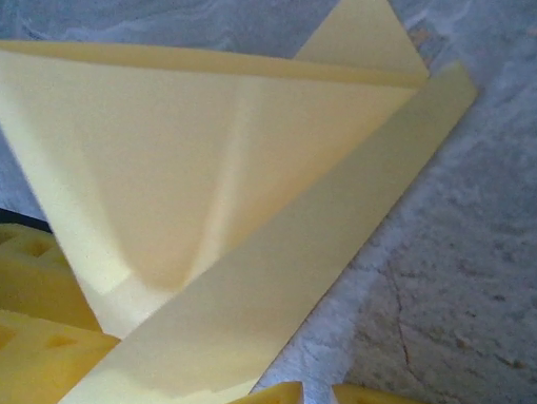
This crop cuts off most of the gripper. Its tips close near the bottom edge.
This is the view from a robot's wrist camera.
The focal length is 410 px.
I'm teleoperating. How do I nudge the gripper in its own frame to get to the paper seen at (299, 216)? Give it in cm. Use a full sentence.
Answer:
To bring the fingertips to the paper seen at (299, 216), the gripper must move 0.4 centimetres to the left, 4.5 centimetres up and 0.2 centimetres back.
